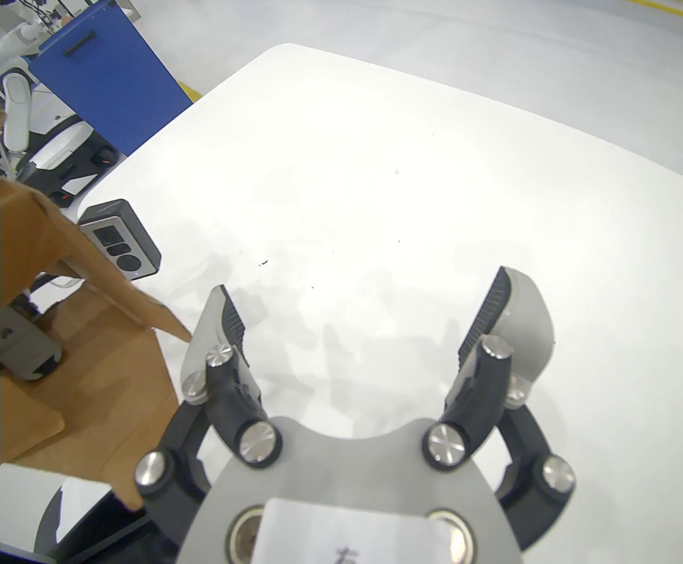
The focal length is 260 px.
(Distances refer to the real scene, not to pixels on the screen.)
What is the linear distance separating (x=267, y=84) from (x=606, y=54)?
1.99m

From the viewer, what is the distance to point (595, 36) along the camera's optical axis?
4.544 ft

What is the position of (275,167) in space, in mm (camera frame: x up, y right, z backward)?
(159, -115, -392)

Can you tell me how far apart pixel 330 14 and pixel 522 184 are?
2.96 meters

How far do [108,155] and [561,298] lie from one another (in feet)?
9.32

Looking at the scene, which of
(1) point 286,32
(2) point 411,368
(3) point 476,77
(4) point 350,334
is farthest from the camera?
(1) point 286,32

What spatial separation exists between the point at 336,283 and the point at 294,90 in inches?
16.41

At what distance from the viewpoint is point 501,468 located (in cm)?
19.3

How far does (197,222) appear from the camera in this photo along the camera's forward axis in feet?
1.24

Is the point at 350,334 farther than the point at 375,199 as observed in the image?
No

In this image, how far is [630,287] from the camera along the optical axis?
22.6cm

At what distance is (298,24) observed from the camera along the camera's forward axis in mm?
2246

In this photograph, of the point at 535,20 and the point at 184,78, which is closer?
the point at 535,20

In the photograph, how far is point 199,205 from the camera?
0.39m

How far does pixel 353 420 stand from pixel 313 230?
0.707 ft

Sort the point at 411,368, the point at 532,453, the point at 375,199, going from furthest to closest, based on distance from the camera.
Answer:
the point at 375,199
the point at 411,368
the point at 532,453

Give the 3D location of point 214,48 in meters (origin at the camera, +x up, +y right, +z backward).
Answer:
(2.263, -1.392, -2.434)

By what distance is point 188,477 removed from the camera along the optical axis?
6.4 cm

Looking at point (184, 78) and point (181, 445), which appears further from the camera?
point (184, 78)

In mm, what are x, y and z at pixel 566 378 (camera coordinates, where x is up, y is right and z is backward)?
(-91, 181, -209)

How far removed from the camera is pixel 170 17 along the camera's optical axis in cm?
332.4

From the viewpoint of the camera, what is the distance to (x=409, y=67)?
1.59 m

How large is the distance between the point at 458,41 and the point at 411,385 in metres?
2.22
